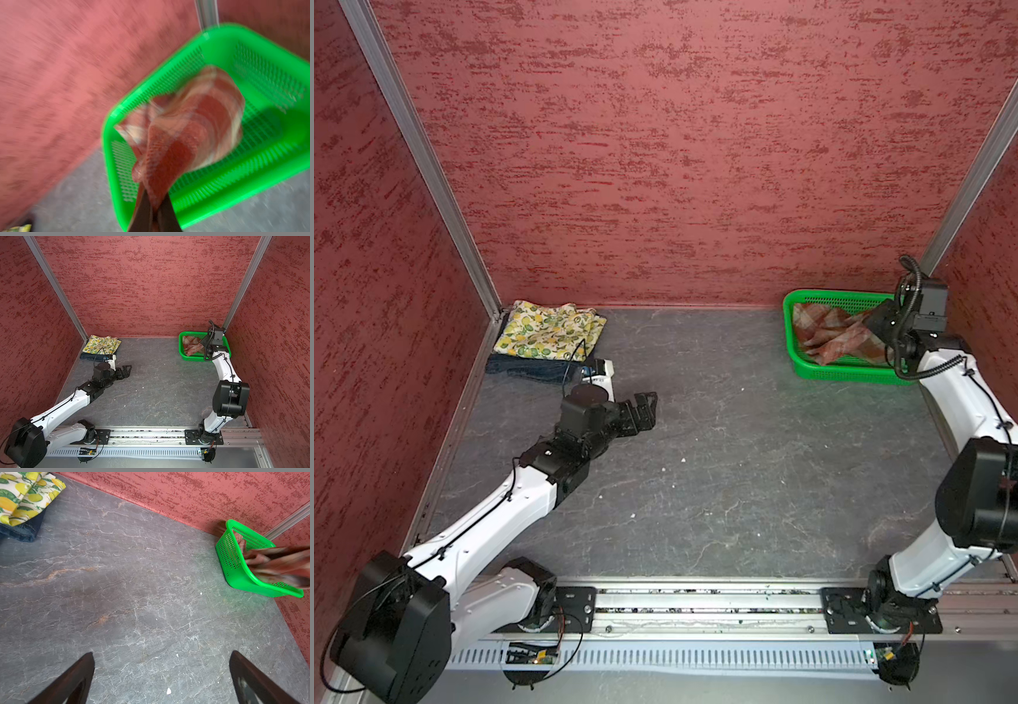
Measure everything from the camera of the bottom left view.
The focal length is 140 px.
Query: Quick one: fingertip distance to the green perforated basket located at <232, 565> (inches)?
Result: approximately 17.6 in
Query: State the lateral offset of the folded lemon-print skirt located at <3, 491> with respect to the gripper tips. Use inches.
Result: left by 8.5 in
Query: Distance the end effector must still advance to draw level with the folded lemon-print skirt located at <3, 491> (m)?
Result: approximately 0.164 m
